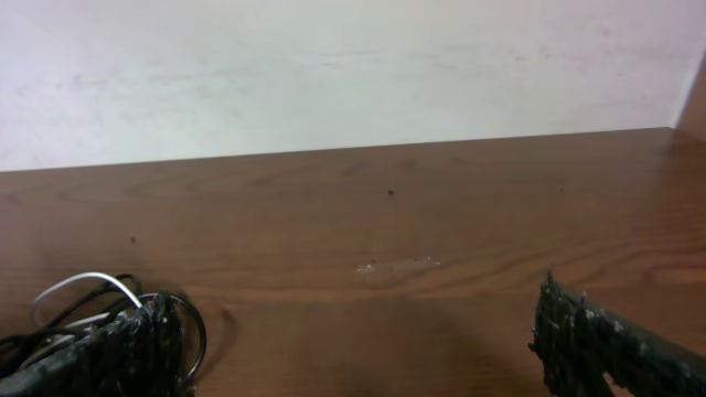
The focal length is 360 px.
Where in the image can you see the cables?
(76, 292)

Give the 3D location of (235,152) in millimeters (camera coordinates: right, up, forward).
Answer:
(-195, 75, 613)

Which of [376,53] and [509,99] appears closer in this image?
[376,53]

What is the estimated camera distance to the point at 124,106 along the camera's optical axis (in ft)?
1.871

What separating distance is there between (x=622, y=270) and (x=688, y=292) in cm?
4.6

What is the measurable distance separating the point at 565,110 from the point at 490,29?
0.192 meters

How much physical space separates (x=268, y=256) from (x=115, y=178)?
37.3 cm

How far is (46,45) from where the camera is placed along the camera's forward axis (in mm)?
525

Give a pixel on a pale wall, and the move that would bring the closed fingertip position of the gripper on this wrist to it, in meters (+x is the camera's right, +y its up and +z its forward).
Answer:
[330,66], offset (-0.029, 0.233, 0.449)

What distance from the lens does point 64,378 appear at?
61 millimetres

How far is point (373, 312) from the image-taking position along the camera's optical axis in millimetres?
309

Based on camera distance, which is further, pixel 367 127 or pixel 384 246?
pixel 367 127

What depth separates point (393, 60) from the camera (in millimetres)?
541

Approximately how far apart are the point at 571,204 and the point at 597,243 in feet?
0.237

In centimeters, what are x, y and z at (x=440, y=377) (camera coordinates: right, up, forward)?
(6.5, -12.9, 25.3)

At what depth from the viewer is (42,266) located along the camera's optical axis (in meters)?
0.405

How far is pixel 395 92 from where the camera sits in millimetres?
565

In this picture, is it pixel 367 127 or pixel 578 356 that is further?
pixel 367 127

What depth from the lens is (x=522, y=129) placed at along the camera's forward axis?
59.9 centimetres
